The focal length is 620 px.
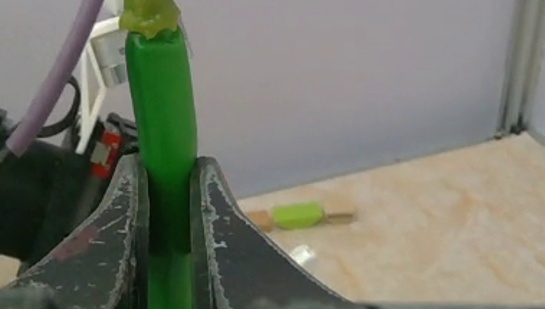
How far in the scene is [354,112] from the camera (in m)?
0.837

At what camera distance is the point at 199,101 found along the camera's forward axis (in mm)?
748

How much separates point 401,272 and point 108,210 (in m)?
0.599

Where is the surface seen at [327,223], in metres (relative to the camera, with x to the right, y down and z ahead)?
(0.059, 0.076, 0.732)

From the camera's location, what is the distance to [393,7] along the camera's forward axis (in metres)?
0.768

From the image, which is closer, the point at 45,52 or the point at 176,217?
the point at 176,217

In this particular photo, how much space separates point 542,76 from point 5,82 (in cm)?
68.0

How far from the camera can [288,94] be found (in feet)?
2.577

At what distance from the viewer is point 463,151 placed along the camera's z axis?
0.842 meters

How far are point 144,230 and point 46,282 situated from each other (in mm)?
23

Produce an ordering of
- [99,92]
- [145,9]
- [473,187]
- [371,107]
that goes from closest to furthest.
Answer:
[145,9], [99,92], [473,187], [371,107]

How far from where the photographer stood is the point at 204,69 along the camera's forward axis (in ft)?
2.387

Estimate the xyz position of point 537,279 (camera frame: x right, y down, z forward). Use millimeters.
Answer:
(257, 121, 664)

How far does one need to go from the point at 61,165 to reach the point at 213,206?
0.173 metres

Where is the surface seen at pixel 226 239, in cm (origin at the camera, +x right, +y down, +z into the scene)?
(-0.7, 1.3, 9.6)

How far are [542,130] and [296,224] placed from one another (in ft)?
1.279

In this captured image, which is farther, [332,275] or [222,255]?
[332,275]

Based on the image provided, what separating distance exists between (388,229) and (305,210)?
3.66 inches

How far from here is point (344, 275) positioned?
67.0cm

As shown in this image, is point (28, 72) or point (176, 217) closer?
point (176, 217)

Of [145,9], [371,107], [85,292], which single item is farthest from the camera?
[371,107]

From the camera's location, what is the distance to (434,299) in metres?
0.643

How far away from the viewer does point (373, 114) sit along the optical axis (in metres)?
0.847
